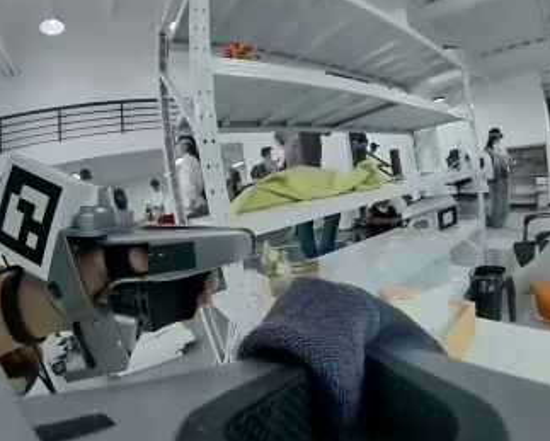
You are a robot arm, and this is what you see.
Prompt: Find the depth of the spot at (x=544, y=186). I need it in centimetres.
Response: About 304.5 centimetres.

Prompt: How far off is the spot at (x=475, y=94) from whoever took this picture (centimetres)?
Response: About 407.8 centimetres.

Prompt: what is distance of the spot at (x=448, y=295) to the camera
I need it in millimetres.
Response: About 371 millimetres.

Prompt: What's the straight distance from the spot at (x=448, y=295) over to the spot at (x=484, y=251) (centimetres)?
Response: About 178.2 centimetres.

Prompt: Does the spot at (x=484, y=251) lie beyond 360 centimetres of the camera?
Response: No.

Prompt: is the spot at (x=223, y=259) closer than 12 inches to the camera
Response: Yes.

